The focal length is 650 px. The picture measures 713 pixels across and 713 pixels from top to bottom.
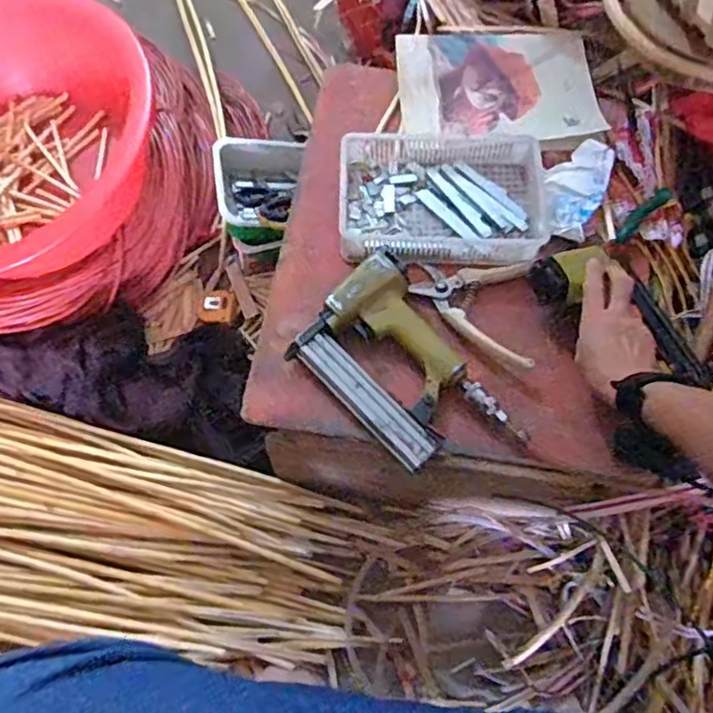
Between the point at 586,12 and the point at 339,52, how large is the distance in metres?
0.444

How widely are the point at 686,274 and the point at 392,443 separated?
17.11 inches

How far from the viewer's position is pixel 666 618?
2.250 feet

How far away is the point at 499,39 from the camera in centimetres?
88.2

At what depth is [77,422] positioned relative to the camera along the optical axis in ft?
2.897

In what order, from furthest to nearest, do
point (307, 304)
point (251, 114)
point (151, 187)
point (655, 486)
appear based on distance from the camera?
1. point (251, 114)
2. point (151, 187)
3. point (307, 304)
4. point (655, 486)

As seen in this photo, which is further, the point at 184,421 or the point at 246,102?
the point at 246,102

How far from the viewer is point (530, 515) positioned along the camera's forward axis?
0.837 metres

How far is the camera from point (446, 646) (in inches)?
32.45

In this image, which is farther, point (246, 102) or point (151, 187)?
point (246, 102)

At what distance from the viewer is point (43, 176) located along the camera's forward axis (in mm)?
955

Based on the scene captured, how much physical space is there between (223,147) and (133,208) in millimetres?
160

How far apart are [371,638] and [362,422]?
328 millimetres

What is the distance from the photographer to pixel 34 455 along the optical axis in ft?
2.871

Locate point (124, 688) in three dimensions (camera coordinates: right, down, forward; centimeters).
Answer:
(-14.5, 20.7, 40.5)

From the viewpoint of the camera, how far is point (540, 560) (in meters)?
0.840

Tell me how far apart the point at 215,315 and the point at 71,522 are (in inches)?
13.47

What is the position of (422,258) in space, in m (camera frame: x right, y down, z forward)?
(0.077, -0.114, 0.755)

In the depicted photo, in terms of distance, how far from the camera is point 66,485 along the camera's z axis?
34.25 inches

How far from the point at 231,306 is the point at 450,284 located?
1.236ft

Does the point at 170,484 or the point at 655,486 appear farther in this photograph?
the point at 170,484

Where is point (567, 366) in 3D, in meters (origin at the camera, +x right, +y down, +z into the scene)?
(0.231, 0.011, 0.701)

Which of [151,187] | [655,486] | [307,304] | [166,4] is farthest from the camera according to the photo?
[166,4]
